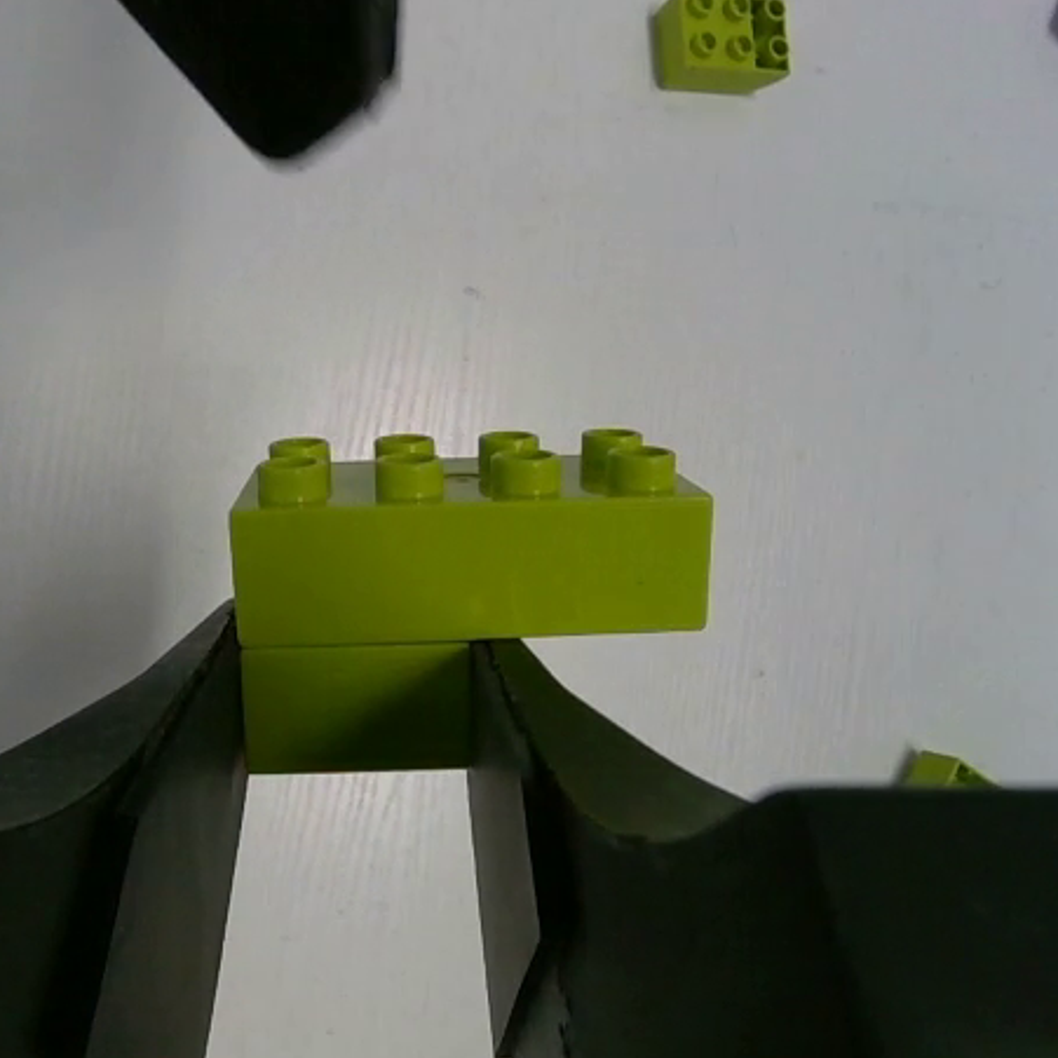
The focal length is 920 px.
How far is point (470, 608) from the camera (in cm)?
12.5
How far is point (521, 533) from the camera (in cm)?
12.2
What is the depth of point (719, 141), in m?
0.376
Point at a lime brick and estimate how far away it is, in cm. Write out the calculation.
Pixel: (721, 41)
Edge pixels: (655, 41), (787, 41)
Span in pixels = 787 - 655 = 132 px
Physical span ≈ 5.1 cm
Depth = focal length * physical span / span in pixels = 920 * 5.1 / 132 = 35.5 cm
